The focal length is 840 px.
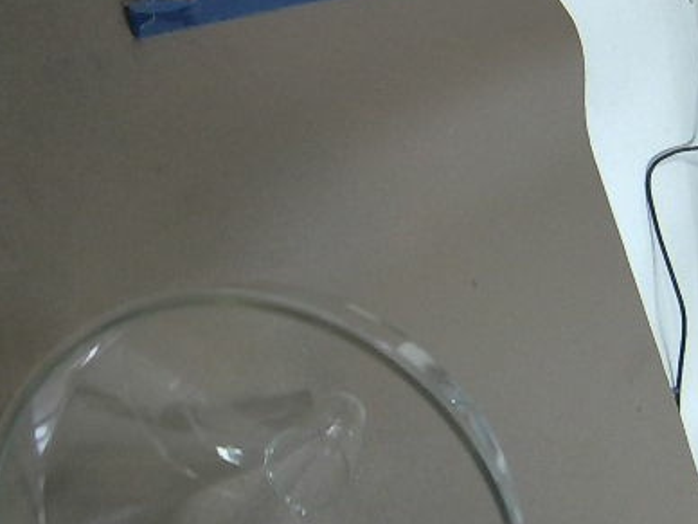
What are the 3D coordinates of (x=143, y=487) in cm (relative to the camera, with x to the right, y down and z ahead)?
(-5.3, 5.8, 21.4)

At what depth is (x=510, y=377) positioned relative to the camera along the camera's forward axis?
0.330 meters

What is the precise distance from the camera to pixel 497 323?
330 mm

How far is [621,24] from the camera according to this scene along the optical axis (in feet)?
2.219

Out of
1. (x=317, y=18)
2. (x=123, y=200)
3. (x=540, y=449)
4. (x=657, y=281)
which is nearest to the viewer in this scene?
(x=123, y=200)

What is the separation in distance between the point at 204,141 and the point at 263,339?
0.199 ft

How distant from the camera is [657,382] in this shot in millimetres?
408

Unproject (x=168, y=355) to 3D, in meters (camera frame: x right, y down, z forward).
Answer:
(-0.049, 0.025, 0.224)

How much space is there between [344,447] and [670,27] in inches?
24.07

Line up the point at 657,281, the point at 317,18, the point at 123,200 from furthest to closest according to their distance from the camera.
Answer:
the point at 657,281, the point at 317,18, the point at 123,200

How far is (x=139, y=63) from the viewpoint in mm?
231

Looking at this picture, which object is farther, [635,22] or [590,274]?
[635,22]

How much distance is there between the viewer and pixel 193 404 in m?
0.226

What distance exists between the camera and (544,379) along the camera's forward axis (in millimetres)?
345

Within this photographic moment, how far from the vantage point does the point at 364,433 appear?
0.877ft

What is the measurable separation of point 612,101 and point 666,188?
0.091 meters

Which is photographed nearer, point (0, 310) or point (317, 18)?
point (0, 310)

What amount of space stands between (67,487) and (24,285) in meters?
0.050

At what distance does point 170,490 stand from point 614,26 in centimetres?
57.1

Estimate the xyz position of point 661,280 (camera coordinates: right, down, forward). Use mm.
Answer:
(238, 14, 655)

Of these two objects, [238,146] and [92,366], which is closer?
[92,366]

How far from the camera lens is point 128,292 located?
0.218m

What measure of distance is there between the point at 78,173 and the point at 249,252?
5.7 cm
